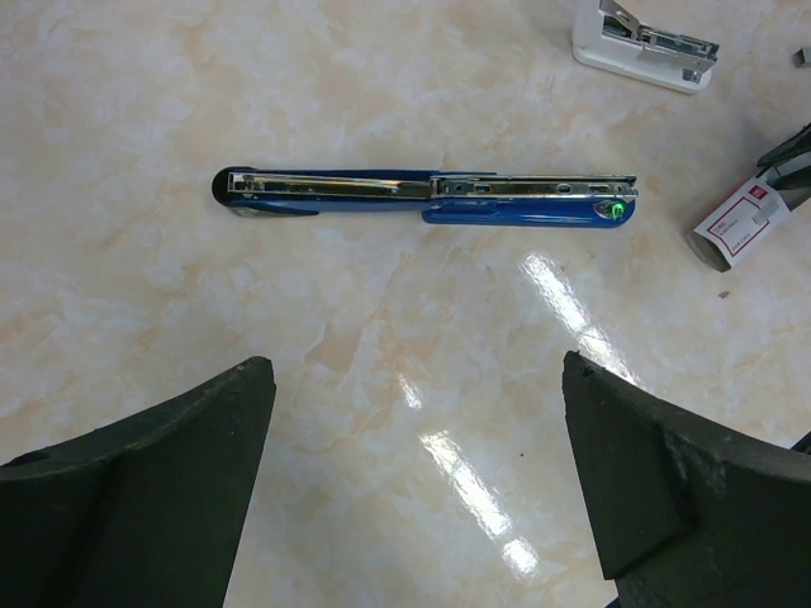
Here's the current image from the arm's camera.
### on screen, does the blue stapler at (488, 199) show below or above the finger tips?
Above.

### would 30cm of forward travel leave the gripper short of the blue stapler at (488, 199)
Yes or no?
No.

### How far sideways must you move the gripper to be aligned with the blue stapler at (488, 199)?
Right 0.048m.

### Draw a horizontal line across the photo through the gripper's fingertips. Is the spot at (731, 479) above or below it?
Below.

